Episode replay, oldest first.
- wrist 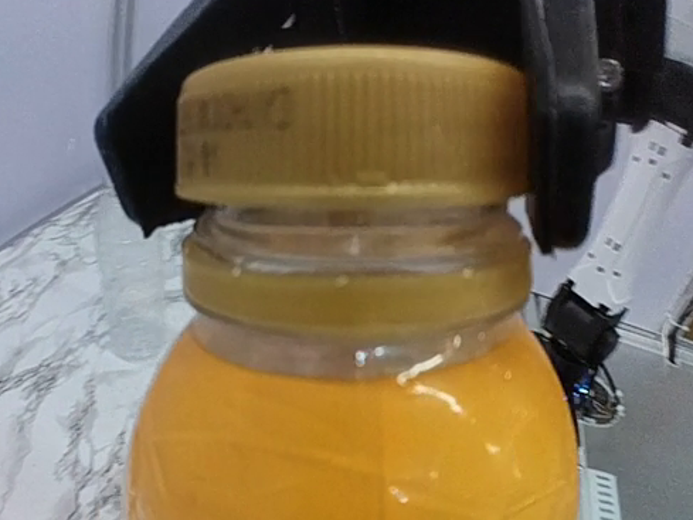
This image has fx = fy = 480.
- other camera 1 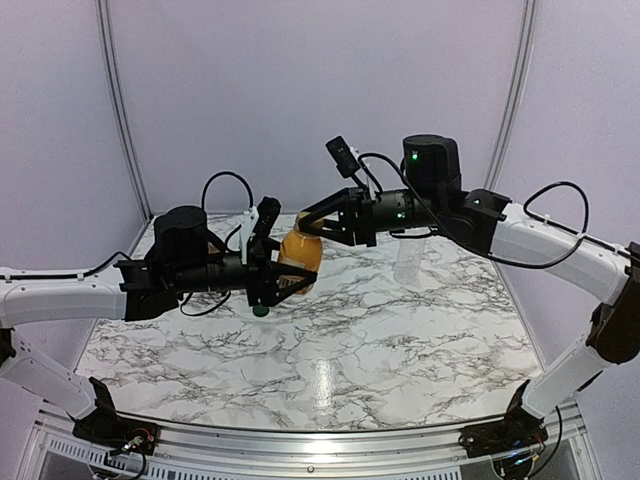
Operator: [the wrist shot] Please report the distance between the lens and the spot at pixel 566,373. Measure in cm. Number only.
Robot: 50.1
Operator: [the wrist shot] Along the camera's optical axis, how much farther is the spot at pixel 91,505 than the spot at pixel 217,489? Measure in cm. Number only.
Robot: 26.0
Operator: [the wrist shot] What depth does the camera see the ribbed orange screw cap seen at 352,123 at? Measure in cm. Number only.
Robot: 4.9
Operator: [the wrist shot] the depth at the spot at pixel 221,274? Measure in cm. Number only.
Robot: 6.0
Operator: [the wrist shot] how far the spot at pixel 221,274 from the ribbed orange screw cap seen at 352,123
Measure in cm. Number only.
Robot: 2.6
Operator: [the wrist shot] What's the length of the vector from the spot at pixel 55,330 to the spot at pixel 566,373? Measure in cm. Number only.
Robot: 58.1
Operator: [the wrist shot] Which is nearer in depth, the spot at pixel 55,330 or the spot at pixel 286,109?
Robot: spot at pixel 286,109
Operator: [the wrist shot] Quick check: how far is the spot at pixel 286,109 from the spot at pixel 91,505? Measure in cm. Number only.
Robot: 39.7
